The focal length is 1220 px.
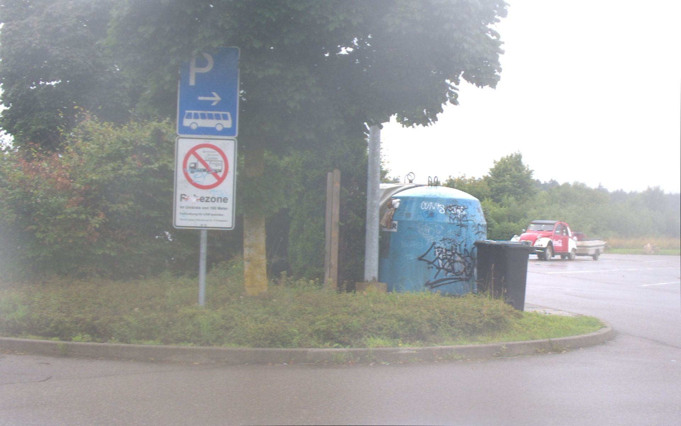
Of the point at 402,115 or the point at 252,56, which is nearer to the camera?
the point at 252,56

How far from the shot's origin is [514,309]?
13166 millimetres

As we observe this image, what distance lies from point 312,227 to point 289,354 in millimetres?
6107

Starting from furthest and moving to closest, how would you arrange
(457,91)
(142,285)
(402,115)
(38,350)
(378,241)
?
(378,241) > (142,285) > (402,115) > (457,91) > (38,350)

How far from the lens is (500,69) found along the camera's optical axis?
39.9 feet

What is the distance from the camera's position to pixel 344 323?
11536 mm

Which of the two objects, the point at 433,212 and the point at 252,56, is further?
the point at 433,212

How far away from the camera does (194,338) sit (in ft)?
37.1

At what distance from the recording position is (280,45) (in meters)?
11.7

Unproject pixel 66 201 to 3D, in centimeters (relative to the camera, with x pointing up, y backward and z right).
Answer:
(9, -1565, -350)

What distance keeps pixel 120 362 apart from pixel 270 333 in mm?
1405

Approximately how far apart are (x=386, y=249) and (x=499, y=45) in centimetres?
472

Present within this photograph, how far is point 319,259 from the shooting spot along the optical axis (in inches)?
654

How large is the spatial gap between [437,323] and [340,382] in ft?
8.26

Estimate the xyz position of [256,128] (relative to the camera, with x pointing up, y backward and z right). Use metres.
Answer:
(0.79, -12.14, -0.81)

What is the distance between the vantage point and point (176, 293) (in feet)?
44.3

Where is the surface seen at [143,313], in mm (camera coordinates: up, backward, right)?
(-1002, -11649, -1865)

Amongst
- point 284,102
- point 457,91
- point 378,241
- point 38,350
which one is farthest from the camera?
point 378,241

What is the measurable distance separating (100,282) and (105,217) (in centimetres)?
91

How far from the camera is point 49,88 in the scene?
75.7 ft

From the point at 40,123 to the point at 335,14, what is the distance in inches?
468

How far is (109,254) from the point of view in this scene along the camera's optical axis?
52.3 ft

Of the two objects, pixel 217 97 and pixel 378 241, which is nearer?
pixel 217 97
